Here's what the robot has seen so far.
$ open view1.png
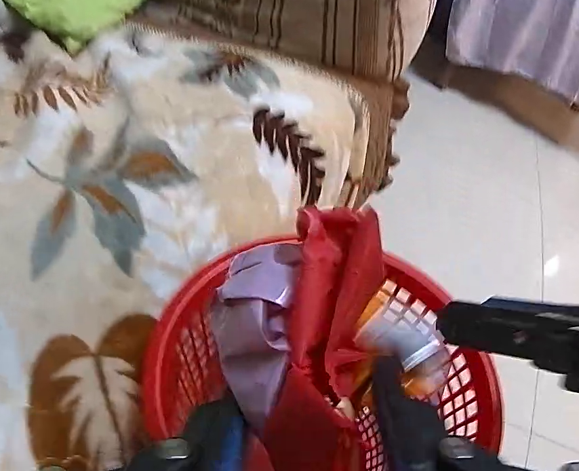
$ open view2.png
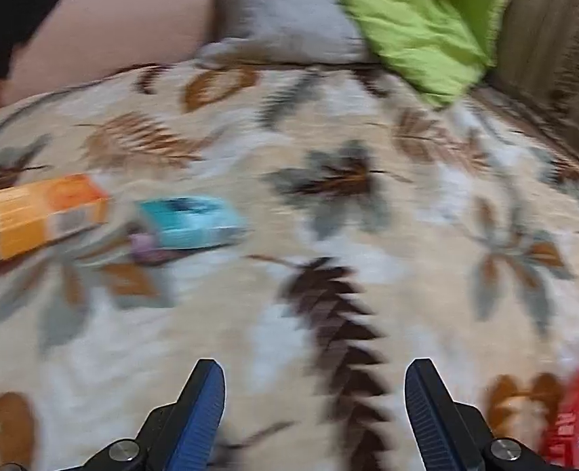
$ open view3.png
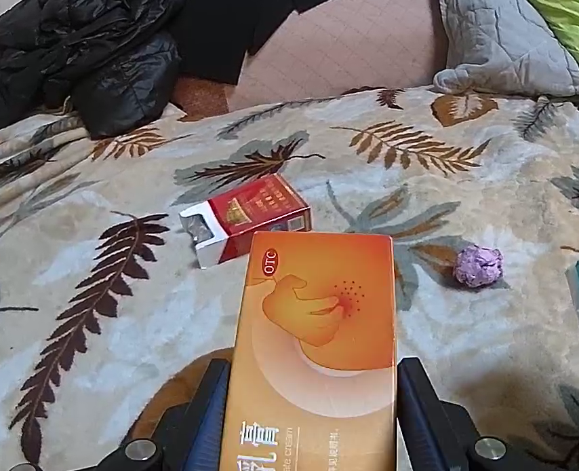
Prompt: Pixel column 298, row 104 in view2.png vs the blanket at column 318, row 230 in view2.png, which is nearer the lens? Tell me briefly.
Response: The closer one is the blanket at column 318, row 230 in view2.png.

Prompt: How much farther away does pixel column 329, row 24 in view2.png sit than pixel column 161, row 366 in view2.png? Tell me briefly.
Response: Roughly 365 mm.

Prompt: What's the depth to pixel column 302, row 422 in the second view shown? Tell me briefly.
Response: Around 221 mm.

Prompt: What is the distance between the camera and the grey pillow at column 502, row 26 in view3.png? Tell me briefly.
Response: Close to 542 mm.

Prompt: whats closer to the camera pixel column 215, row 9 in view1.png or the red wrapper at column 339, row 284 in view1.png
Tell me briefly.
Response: The red wrapper at column 339, row 284 in view1.png is nearer the lens.

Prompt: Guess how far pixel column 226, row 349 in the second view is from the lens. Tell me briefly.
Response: Roughly 255 mm from the viewpoint.

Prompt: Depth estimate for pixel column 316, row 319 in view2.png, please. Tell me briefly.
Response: I'd say 278 mm.

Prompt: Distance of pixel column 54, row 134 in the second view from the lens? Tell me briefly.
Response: About 430 mm from the camera.

